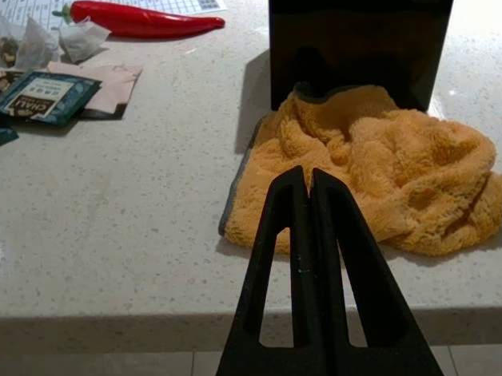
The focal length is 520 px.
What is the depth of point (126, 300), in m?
0.31
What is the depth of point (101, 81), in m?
0.47
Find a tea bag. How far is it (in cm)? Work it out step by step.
Position in the image: (82, 39)
Endpoints: (62, 49), (105, 28)
Span in the image = √((105 - 62)² + (49 - 28)²) = 48 px
True span ≈ 4.9 cm
Distance from the camera = focal length · true span / span in the image = 520 · 4.9 / 48 = 53.1 cm
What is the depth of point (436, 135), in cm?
35.3
